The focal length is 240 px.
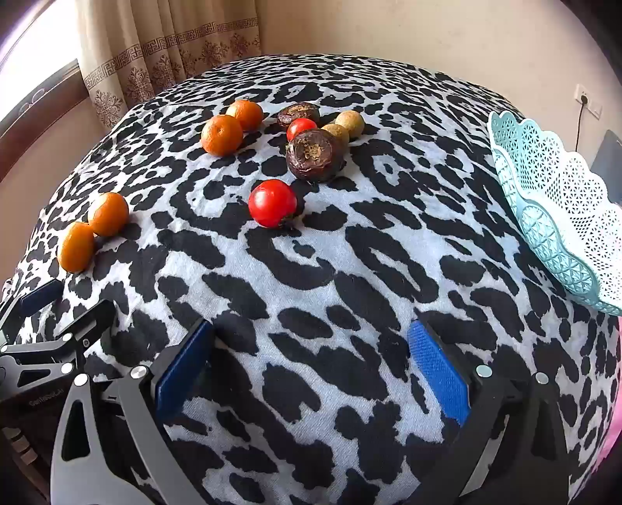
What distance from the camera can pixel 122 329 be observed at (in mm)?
108

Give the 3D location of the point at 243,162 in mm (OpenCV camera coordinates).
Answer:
(-55, -78, 186)

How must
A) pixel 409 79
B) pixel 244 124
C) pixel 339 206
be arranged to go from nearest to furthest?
pixel 339 206 < pixel 244 124 < pixel 409 79

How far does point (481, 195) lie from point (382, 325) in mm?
139

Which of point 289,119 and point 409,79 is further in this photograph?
point 409,79

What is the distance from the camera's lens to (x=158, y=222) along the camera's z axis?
0.155 metres

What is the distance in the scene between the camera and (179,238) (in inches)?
5.65

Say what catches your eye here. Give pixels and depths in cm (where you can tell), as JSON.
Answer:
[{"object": "black-and-white leopard-print cloth", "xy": [311, 272], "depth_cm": 12.6}, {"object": "tomato", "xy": [272, 203], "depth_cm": 13.2}, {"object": "light blue lace basket", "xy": [560, 218]}, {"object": "dark brown fruit", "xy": [314, 155], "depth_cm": 15.5}]

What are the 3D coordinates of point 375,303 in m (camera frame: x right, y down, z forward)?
(0.034, 0.025, 0.115)

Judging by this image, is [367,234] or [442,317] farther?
[367,234]

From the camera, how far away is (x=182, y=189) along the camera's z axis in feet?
0.576

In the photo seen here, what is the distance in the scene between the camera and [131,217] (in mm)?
161

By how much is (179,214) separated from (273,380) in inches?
5.29

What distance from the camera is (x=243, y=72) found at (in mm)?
370

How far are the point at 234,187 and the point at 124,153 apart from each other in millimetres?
228

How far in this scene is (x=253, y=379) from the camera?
93 mm

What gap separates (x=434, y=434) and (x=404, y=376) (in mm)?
34

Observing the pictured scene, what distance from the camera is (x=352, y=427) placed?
80mm
